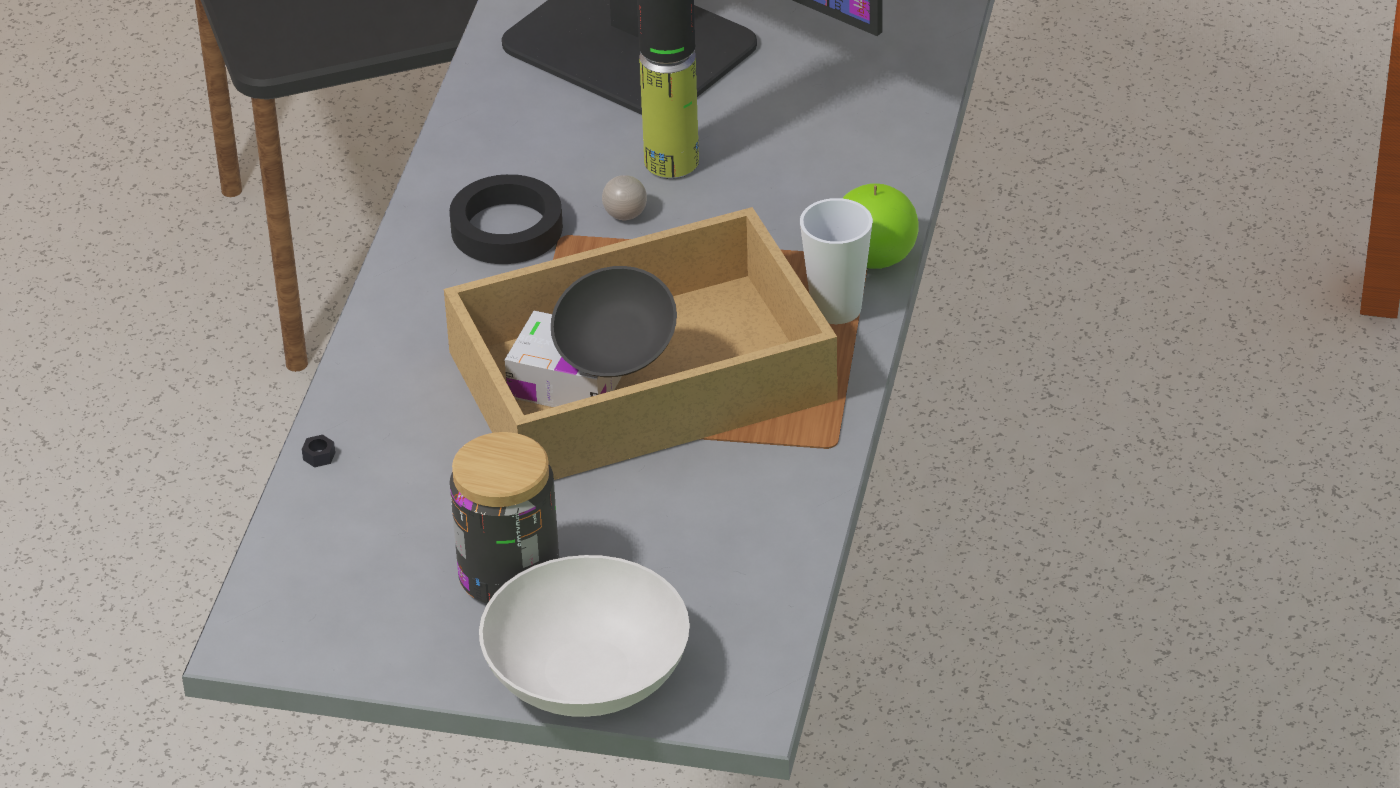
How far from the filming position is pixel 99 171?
5.12 m

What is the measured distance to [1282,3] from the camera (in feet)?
17.51

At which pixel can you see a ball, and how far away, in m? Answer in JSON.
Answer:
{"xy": [624, 197], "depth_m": 3.549}

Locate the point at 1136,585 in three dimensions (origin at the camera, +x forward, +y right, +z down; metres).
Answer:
(4.462, 0.518, 0.227)

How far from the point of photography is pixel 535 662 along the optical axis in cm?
313.2

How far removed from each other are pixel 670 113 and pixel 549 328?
0.976ft

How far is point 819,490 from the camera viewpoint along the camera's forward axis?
3.29 m

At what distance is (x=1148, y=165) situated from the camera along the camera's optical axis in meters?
5.07

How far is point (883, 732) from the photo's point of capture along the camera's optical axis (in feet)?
14.08

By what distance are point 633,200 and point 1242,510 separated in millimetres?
1276

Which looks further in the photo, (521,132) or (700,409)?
(521,132)

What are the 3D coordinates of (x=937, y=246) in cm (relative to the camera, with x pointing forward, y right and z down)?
(494.8, 31.2, -19.4)

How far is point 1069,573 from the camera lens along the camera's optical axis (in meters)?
4.48

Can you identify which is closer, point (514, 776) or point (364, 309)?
point (364, 309)

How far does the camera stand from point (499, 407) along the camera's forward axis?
3.30m

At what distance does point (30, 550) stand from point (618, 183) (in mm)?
1302

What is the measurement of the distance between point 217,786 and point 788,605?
1.27 m

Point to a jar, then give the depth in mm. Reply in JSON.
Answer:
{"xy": [501, 511], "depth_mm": 3113}

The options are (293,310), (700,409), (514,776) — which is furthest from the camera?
(293,310)
